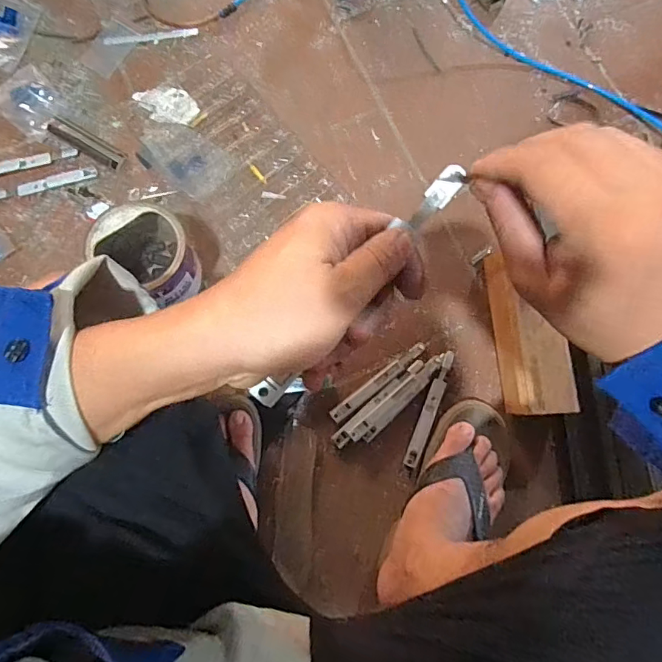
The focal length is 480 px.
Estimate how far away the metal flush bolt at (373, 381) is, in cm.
74.8
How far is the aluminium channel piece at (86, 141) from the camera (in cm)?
84.4
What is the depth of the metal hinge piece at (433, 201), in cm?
28.2
